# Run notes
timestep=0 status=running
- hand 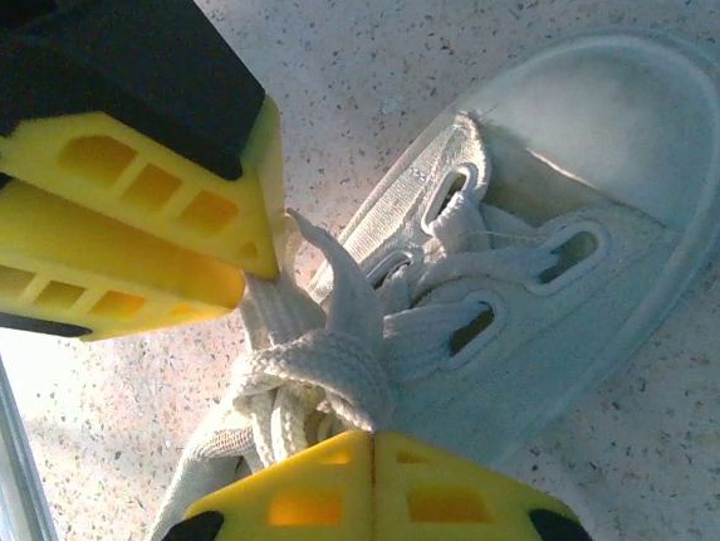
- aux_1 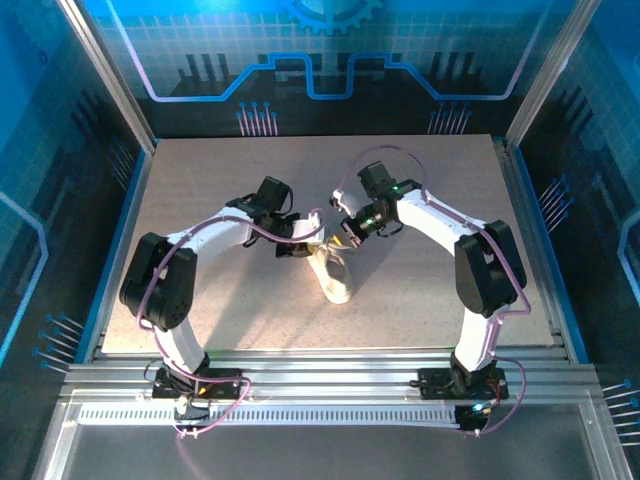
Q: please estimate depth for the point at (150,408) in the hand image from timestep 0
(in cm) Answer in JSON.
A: {"answer_cm": 25.2}
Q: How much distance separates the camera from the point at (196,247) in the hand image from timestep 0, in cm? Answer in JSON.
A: {"answer_cm": 10.5}
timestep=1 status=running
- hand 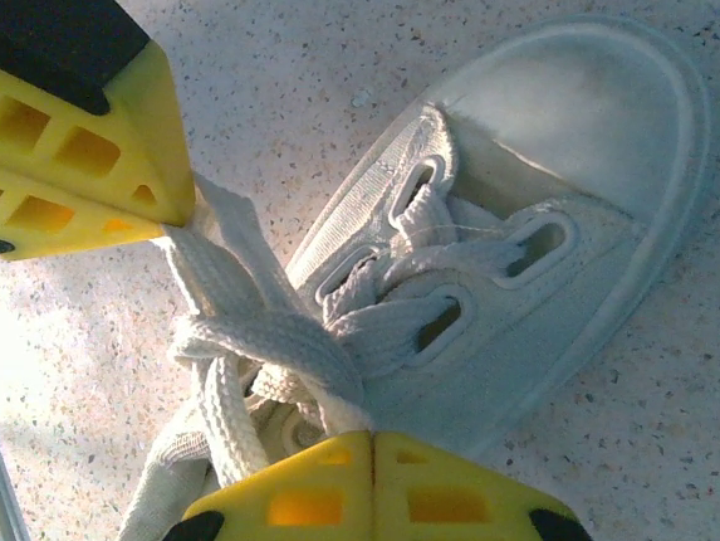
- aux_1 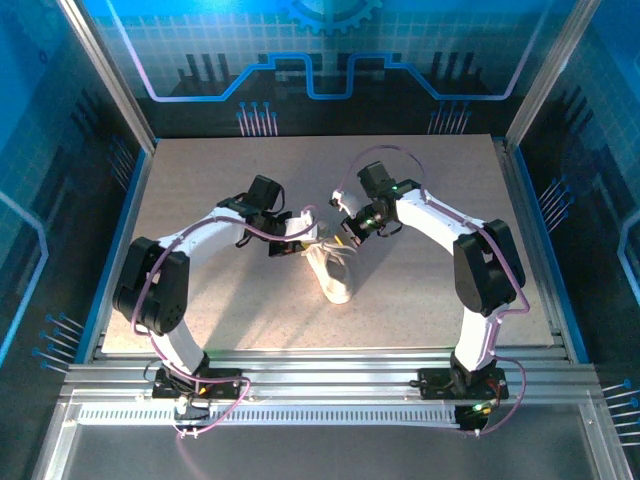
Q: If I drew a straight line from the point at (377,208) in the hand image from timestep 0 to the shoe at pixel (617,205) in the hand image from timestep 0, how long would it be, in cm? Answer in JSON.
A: {"answer_cm": 7.1}
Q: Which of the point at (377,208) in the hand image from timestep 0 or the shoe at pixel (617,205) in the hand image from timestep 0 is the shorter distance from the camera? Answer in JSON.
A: {"answer": "shoe at pixel (617,205) in the hand image from timestep 0"}
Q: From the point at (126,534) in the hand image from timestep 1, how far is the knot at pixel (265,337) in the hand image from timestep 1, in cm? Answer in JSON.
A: {"answer_cm": 9.4}
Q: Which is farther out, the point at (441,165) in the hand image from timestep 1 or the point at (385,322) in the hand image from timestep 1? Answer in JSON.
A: {"answer": "point at (441,165) in the hand image from timestep 1"}
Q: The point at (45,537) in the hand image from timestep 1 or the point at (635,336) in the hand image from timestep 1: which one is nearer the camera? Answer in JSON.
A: {"answer": "point at (635,336) in the hand image from timestep 1"}
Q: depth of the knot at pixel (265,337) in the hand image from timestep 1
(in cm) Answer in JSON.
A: {"answer_cm": 9.6}
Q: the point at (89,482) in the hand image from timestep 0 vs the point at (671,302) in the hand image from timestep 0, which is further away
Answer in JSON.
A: {"answer": "point at (89,482) in the hand image from timestep 0"}
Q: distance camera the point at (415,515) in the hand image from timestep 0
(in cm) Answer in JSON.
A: {"answer_cm": 7.1}
